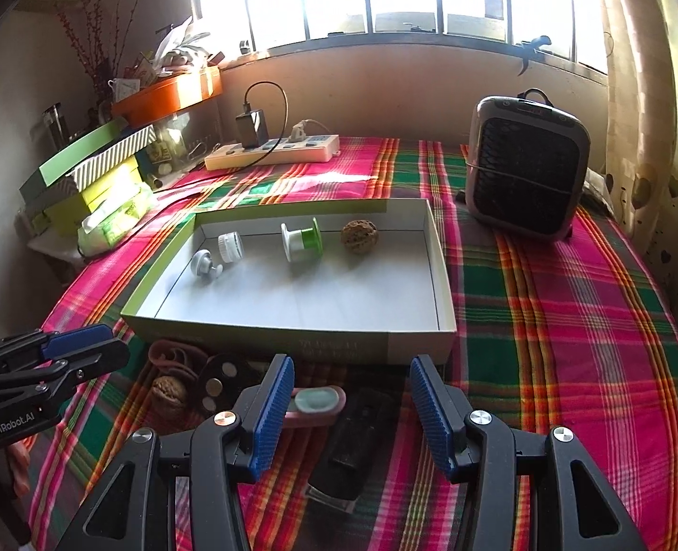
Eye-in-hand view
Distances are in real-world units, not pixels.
The direct distance between the spot at pixel x=365, y=207 and the spot at pixel x=219, y=394 works out to 19.4 cm.
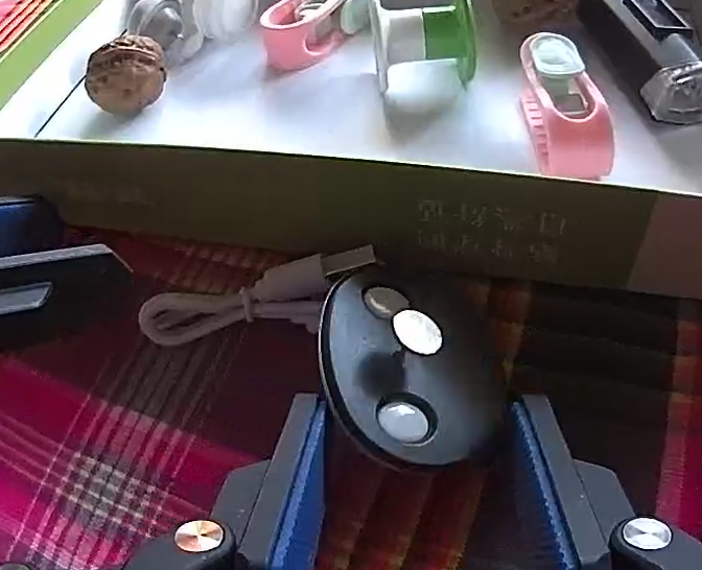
The direct distance between the spot at pixel x=357, y=494 and the spot at pixel x=60, y=14 works out to 19.9 cm.
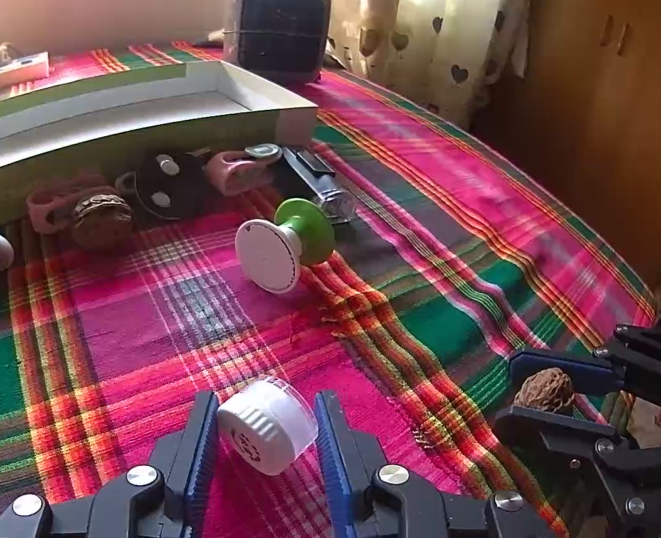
The direct distance between the spot at pixel x=453, y=36 and the spot at pixel x=326, y=360 works out to 96.6 cm.
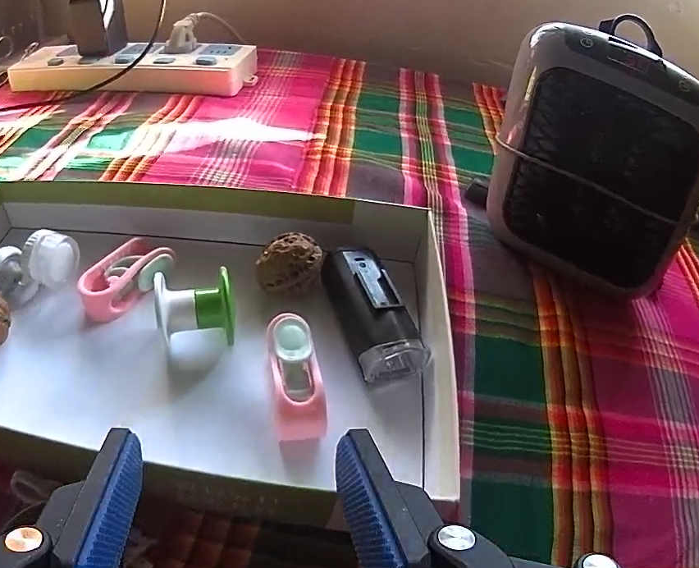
The direct distance between the spot at pixel x=272, y=132 and the spot at pixel x=358, y=54 works out to 25.5 cm.
